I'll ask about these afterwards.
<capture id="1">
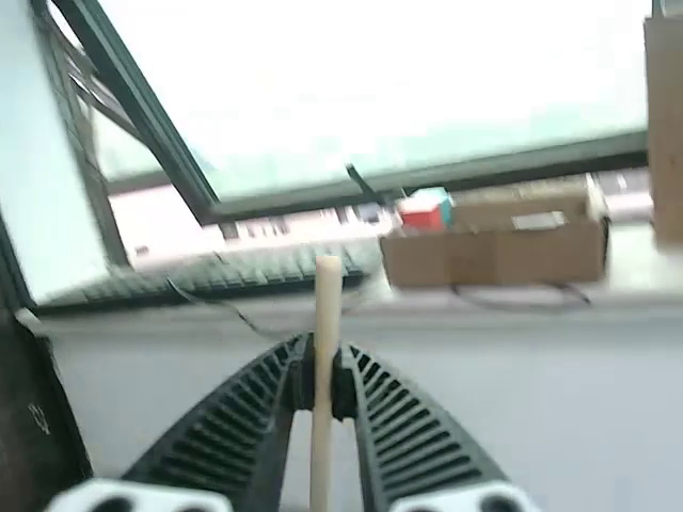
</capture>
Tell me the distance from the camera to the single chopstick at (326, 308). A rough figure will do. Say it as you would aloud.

One hundred twenty-six millimetres

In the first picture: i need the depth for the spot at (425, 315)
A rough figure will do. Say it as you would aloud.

Four hundred twenty-six millimetres

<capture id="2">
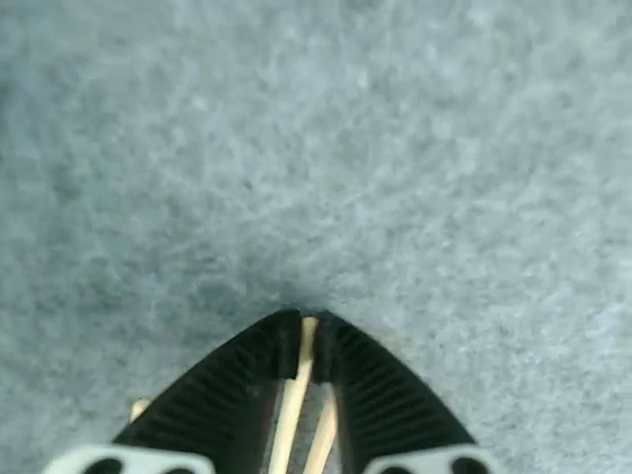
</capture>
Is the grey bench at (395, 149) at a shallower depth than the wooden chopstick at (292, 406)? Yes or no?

Yes

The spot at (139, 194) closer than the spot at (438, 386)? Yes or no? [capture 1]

No

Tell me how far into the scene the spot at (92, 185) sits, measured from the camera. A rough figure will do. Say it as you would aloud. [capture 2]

Ninety-six millimetres

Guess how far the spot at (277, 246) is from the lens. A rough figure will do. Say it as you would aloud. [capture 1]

Six hundred seventy-nine millimetres

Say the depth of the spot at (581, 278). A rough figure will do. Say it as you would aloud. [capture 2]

One hundred ten millimetres

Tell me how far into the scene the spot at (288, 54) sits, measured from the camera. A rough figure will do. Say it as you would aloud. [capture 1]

Seven hundred forty-nine millimetres

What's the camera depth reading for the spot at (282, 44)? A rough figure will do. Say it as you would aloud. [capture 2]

Eighty-two millimetres

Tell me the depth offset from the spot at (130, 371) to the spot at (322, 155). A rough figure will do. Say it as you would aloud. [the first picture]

One hundred seventy-six millimetres

